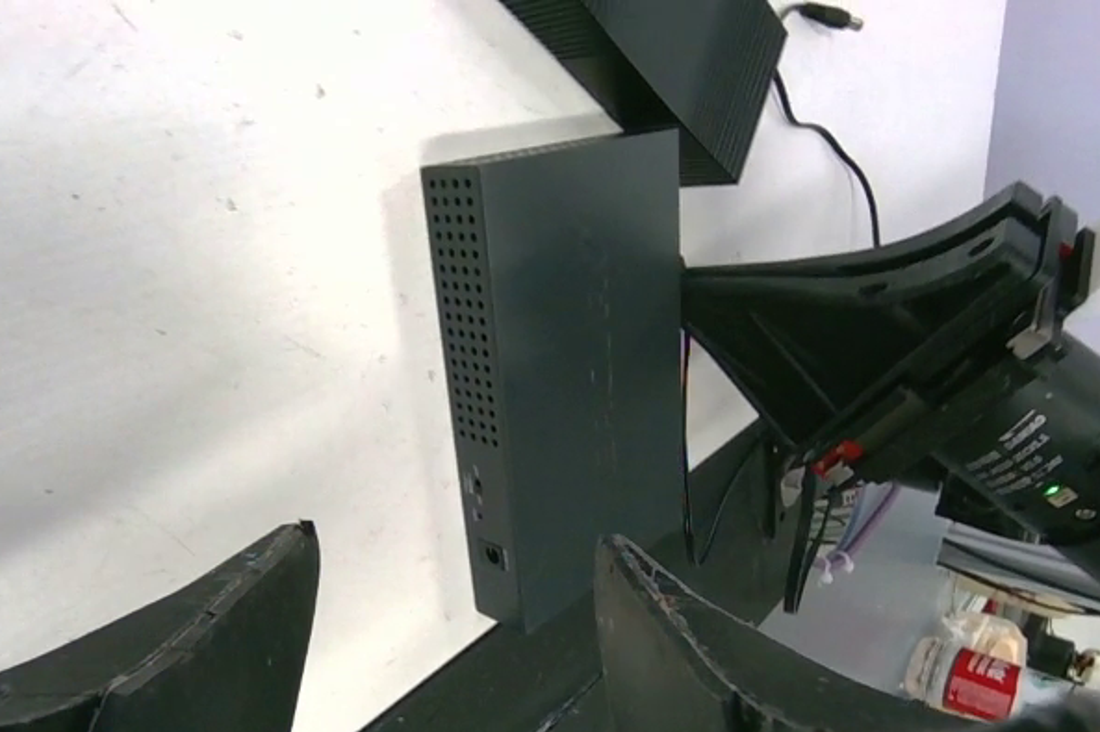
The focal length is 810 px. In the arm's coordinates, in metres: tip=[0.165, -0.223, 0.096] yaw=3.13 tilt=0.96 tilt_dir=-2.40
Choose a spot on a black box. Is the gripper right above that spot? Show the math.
Black box: at (551, 217)
Where the gripper would land: (215, 448)
Offset right in the picture ≈ 0.102 m
Offset up in the picture ≈ 0.058 m
Picture right, in the arm's axes = (cos(yaw), sin(yaw)) = (cos(3.13), sin(3.13)) = (-1.000, 0.012)
Picture up, in the arm's axes = (-sin(yaw), cos(yaw)) = (-0.012, -1.000)
Move = offset right × picture right + offset up × picture up = 0.102 × (-1.000, 0.012) + 0.058 × (-0.012, -1.000) = (-0.103, -0.057) m
Target = tip + move = (0.165, -0.223) + (-0.103, -0.057) = (0.062, -0.280) m
Distance to move = √((-0.103)² + (-0.057)²) = 0.118 m
Lined up (within 0.02 m)? 0.118 ≥ 0.02, so no
